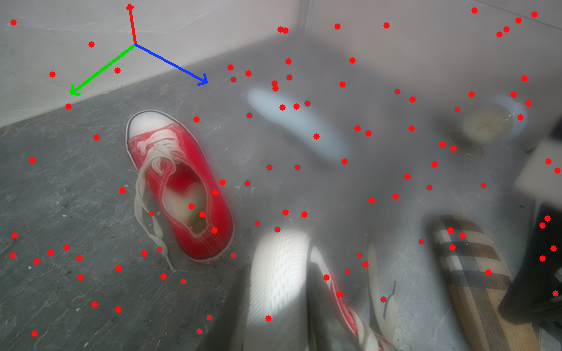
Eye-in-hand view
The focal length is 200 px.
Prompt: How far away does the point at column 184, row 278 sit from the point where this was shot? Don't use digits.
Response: Nine inches

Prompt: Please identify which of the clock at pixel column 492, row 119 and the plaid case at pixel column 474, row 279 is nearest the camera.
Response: The plaid case

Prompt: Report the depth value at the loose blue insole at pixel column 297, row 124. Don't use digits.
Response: Fifteen inches

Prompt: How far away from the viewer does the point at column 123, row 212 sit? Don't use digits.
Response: Ten inches

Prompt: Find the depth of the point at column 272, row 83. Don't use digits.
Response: Nineteen inches

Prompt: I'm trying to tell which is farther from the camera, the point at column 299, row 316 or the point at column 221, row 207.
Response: The point at column 221, row 207

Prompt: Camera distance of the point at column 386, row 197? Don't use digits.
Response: Thirteen inches

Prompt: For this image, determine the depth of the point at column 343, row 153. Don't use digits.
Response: Fourteen inches

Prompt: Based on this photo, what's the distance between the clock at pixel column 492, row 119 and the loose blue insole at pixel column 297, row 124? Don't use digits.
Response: Fourteen inches

